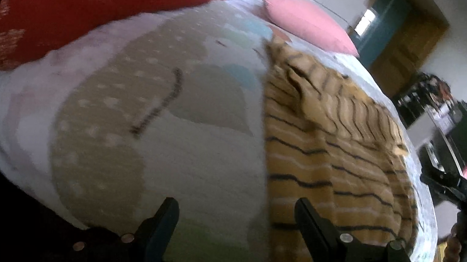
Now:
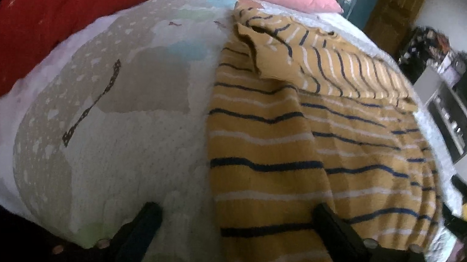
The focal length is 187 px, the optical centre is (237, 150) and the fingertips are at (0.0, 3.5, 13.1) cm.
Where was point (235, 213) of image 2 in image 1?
[286, 212]
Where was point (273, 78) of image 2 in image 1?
[311, 121]
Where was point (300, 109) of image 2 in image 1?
[325, 147]
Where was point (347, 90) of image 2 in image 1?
[355, 134]
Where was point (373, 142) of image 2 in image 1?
[370, 178]
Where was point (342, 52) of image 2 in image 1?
[355, 101]
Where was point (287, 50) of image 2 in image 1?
[317, 95]
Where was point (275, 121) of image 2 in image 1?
[309, 153]
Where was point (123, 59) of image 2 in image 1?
[182, 67]
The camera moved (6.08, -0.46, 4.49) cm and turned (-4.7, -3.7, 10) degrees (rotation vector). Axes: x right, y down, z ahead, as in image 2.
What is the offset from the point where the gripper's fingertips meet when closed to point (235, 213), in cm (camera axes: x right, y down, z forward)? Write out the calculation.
Same point in image 1: (286, 212)
Lens distortion: too large to triangulate
Depth by eye ≈ 10.3 cm
Right of the camera = (x - centre x) × depth / focal length = (235 - 237) × 10.3 / 187 = -0.1 cm
Down from the camera = (y - centre y) × depth / focal length = (213 - 150) × 10.3 / 187 = 3.5 cm
Offset = (right, down, depth) - fingertips = (-0.1, 3.5, 10.3) - (0.0, 3.5, 13.1) = (-0.1, 0.0, -2.8) cm
Between the fingers? maybe
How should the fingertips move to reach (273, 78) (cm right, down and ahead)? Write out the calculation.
Same point in image 1: (311, 121)
Lens distortion: small
With the camera's turn undone = (311, 121) rotated by (4.7, 3.7, -10) degrees = (319, 90)
Parallax in x = 319 - 273 = 46 px
Pixels from centre = 319 - 237 = 82 px
Depth = (focal length × move right - pixels from centre × move ahead) / parallax = (187 × 6.08 - 82 × 4.49) / 46 = (1136.96 - 368.18) / 46 = 768.78 / 46 = 16.7 cm
Right of the camera ≈ 3.5 cm
Down from the camera ≈ -6.9 cm
Offset = (right, down, depth) - fingertips = (3.5, -6.9, 16.7) - (0.0, 3.5, 13.1) = (3.5, -10.4, 3.6) cm
Between the fingers? no
